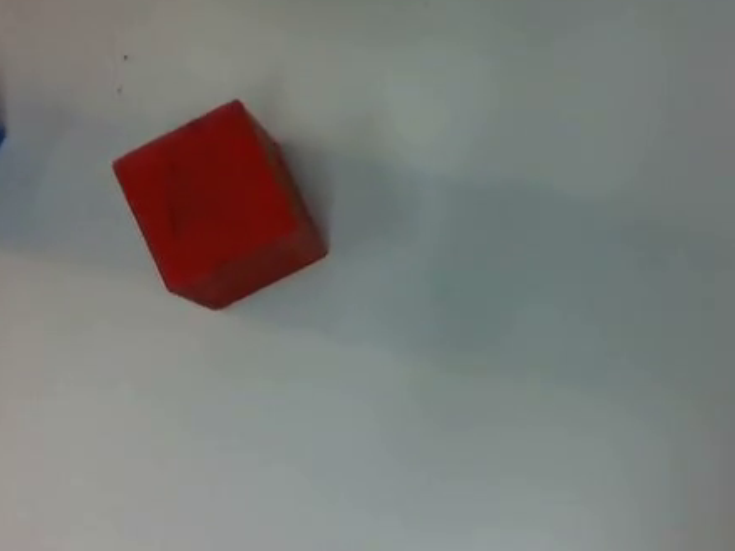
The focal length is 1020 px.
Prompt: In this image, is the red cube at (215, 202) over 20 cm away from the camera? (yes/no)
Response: yes

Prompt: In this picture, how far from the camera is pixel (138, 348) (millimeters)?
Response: about 393 mm

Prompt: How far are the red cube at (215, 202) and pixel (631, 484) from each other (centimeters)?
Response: about 17.3 cm

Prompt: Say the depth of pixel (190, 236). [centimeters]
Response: about 34.6 cm

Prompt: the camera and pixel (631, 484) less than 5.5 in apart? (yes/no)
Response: no

